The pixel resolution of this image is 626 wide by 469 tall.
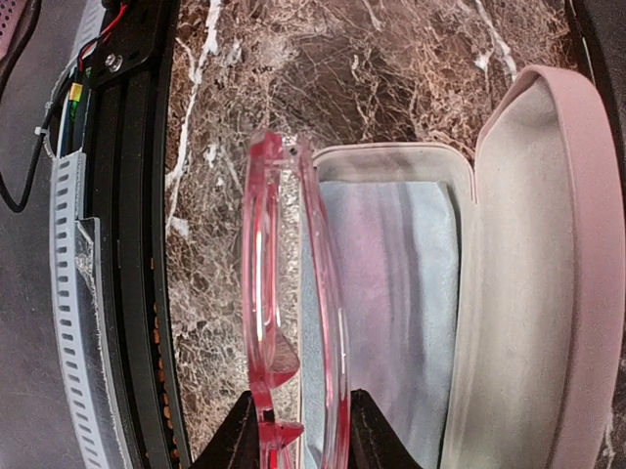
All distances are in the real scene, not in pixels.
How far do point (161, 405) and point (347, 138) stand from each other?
0.607 ft

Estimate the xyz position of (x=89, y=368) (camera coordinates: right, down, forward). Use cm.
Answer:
(-15.2, 9.5, 19.1)

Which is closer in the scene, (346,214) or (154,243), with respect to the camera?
(346,214)

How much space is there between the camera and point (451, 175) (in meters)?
0.119

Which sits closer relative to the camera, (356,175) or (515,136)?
(515,136)

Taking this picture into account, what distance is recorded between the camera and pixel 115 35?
194 mm

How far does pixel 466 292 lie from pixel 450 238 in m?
0.021

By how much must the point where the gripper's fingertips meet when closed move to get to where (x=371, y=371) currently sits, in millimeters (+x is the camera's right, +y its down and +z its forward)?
(28, 5, 36)

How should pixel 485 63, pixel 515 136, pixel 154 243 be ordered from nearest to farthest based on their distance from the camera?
1. pixel 515 136
2. pixel 485 63
3. pixel 154 243

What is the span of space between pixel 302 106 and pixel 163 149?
0.280ft

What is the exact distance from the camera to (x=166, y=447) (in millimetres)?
172

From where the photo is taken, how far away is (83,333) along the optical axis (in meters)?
0.193

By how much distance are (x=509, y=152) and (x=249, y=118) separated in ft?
0.395

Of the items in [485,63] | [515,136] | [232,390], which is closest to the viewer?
[515,136]

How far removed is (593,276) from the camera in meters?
0.045

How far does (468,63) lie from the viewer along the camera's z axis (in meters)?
0.128

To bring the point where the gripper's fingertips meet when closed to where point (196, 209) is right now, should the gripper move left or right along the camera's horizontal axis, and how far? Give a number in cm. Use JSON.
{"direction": "left", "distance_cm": 5.7}

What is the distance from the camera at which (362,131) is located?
143 millimetres

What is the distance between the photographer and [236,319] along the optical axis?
6.22 inches

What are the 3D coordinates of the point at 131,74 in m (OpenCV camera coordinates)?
(-0.117, -0.109, 0.190)

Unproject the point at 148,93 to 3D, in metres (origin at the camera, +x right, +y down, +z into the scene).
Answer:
(-0.100, -0.091, 0.187)

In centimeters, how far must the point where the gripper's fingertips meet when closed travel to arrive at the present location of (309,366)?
4.6

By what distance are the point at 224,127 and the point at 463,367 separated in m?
0.158

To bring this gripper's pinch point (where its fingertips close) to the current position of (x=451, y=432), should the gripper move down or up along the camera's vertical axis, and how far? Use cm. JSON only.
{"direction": "down", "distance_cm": 3.0}

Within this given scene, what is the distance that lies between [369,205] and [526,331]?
7.6 cm

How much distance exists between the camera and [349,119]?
0.476 ft

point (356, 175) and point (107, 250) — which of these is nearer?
point (356, 175)
